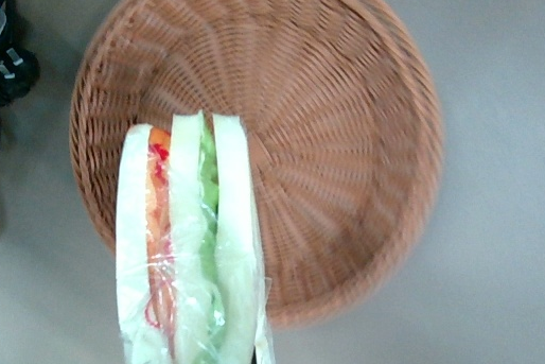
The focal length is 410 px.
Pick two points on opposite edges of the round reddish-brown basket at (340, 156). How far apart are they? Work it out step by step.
Physical span ≈ 28.6 cm
Opposite edges: (89, 45), (431, 205)
Span in pixels = √((431 - 89)² + (205 - 45)²) = 378 px
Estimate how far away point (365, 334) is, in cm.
40.7
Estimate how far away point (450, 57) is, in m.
0.32
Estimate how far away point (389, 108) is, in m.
0.32
